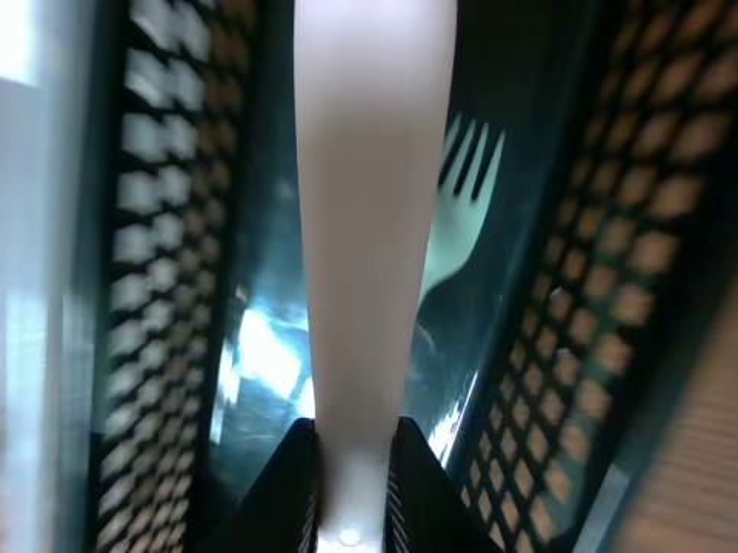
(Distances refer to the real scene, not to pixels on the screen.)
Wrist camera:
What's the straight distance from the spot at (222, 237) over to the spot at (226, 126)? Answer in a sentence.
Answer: The spot at (226, 126) lies at a distance from the spot at (222, 237) of about 38 millimetres.
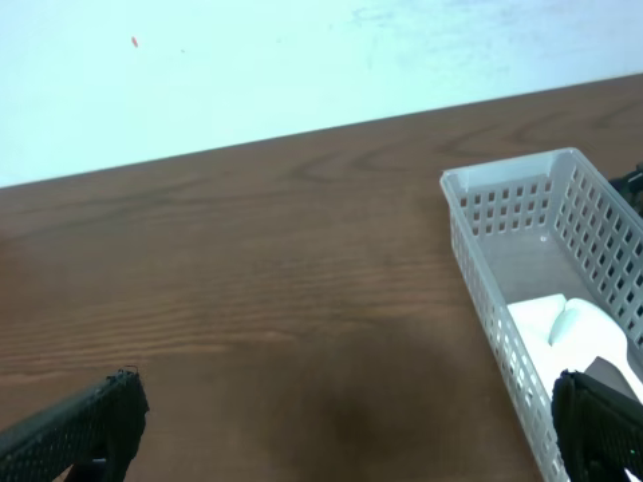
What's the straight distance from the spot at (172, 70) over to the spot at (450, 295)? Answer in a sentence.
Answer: The spot at (450, 295) lies at a distance from the spot at (172, 70) of about 441 millimetres.
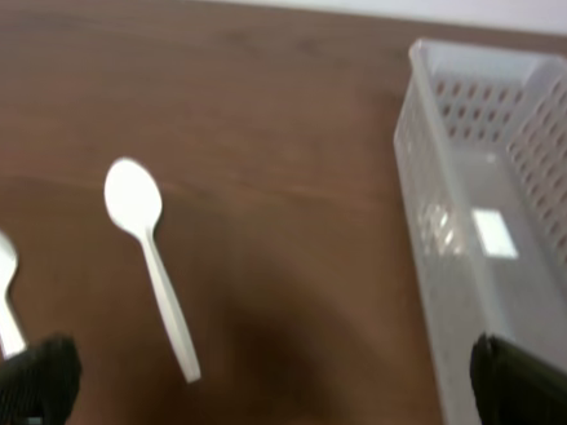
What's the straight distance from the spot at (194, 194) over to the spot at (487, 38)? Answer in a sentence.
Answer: The spot at (487, 38) lies at a distance from the spot at (194, 194) of about 446 millimetres.
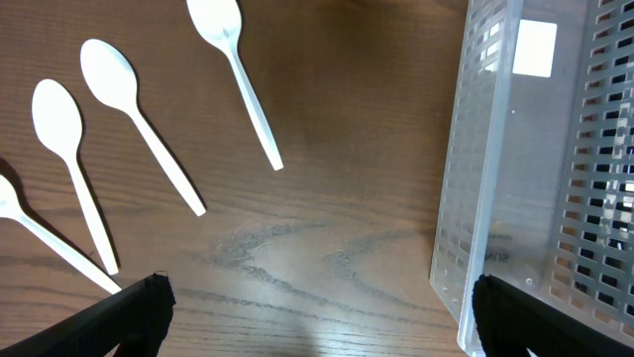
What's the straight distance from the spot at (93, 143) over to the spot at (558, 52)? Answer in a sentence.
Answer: The spot at (558, 52) lies at a distance from the spot at (93, 143) of about 398 millimetres.
